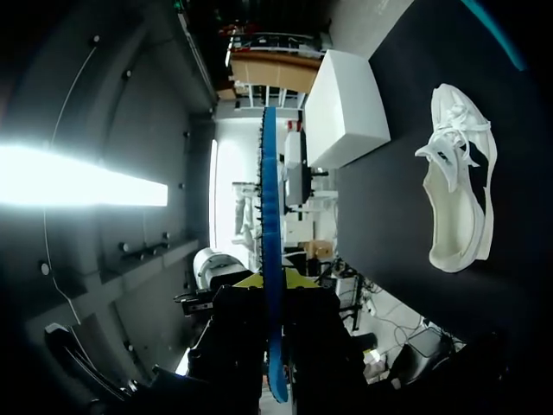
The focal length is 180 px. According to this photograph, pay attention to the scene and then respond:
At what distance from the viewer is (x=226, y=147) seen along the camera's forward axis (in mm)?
4690

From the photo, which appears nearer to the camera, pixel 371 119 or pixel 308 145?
pixel 371 119

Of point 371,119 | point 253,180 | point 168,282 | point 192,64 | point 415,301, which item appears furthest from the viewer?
point 253,180

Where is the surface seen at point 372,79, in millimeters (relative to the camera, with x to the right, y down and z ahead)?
(280, -369, 393)

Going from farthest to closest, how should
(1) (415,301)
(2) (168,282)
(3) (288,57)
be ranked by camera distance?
(2) (168,282), (3) (288,57), (1) (415,301)

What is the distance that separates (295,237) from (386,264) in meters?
3.375

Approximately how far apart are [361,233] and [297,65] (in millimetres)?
3231

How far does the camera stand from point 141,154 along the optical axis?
2.446 m

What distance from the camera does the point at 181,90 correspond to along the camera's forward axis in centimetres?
326.5

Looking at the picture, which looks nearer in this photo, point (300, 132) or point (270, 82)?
point (300, 132)

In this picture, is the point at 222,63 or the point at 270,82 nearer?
the point at 270,82

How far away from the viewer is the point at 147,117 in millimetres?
2383

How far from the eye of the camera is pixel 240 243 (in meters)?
1.514

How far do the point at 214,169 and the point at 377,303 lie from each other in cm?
459.4

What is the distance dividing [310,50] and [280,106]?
228.7cm

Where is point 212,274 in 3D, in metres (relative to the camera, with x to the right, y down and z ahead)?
(-0.094, 0.102, 0.240)

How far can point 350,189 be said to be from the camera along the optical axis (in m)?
0.658

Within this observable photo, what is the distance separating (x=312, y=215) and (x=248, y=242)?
2541 mm

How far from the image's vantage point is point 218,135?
4679 mm

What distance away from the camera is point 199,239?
14.965ft

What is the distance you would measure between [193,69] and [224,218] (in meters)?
3.805

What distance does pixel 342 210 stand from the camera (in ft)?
2.412

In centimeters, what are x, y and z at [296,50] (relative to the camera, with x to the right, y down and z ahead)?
(33.0, -267.7, 234.9)
